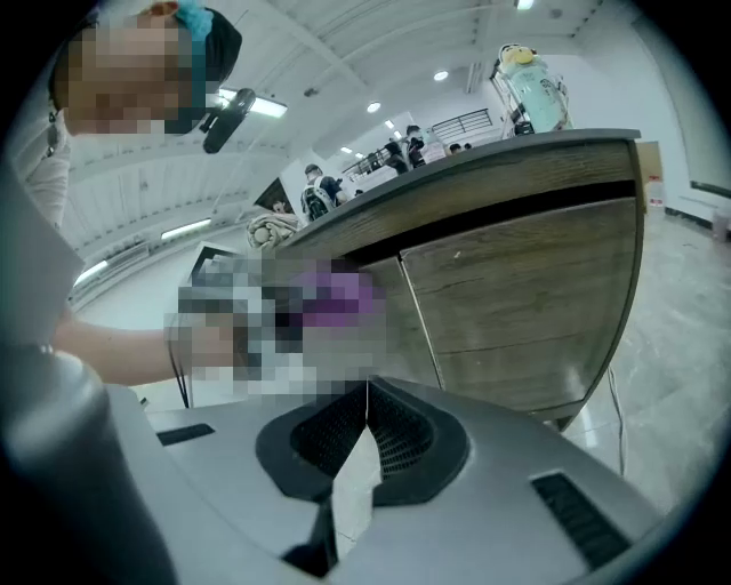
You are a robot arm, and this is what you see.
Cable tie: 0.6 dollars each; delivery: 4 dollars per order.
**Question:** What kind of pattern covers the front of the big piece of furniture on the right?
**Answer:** It has a brown wood-grain pattern.

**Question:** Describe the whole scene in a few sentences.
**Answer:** A fisheye view shows a bright indoor room with a wooden cabinet or desk close to the camera and a person on the left whose face is blurred out. More people can be seen in the background under ceiling lights. Part of a grey gripper with black pads fills the bottom of the view.

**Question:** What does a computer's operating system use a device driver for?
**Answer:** To communicate with a hardware device.

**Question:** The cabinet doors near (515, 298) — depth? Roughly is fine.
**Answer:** It's 20 centimetres away.

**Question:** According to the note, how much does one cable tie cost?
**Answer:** One cable tie costs 0.6 dollars.

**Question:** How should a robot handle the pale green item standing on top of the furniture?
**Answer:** Grip it gently and keep it upright.

